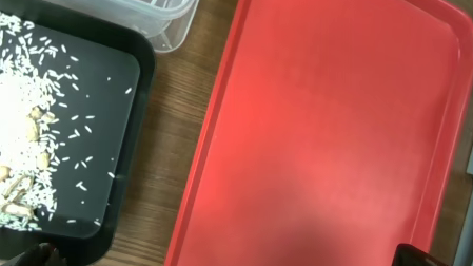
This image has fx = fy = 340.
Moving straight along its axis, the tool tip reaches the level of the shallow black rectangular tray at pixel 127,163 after 18 centimeters.
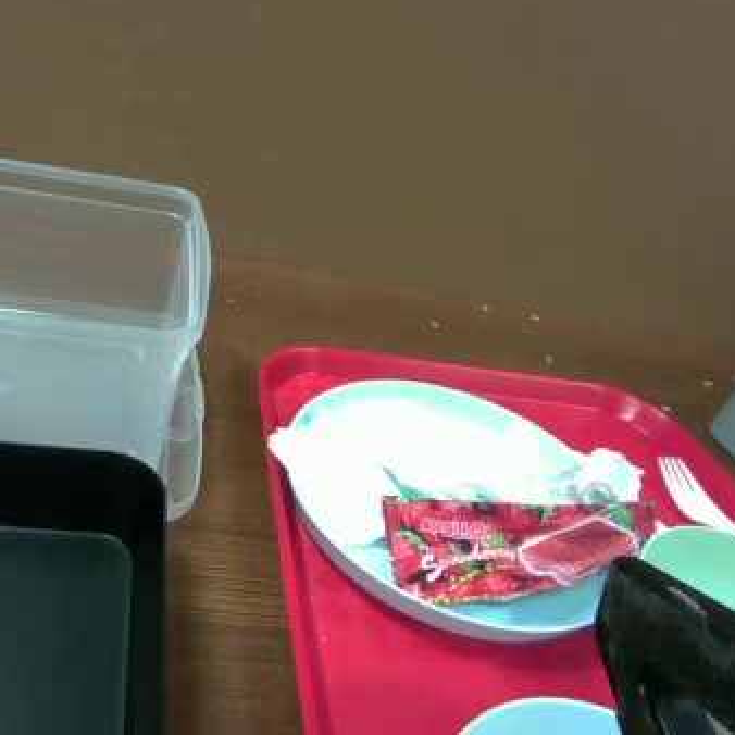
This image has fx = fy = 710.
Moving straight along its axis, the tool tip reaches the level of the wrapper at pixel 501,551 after 18 centimeters.
